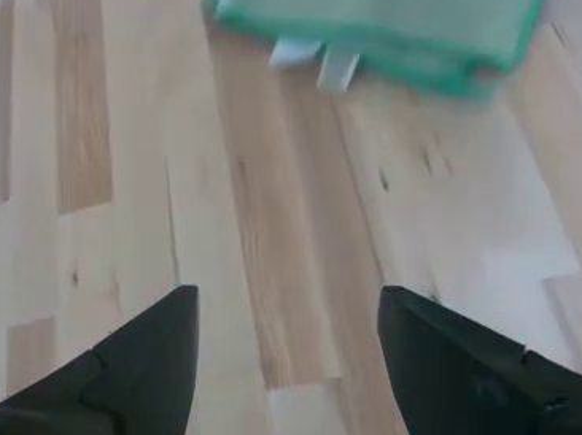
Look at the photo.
From the lens, the white tag at 334,72 is about 14 in away.
On the wrist cam picture, the white tag at 334,72 is away from where the fingers aim, vertically, by 1 in up.
The left/right displacement of the white tag at 334,72 relative to the tool tip is 2 in to the right.
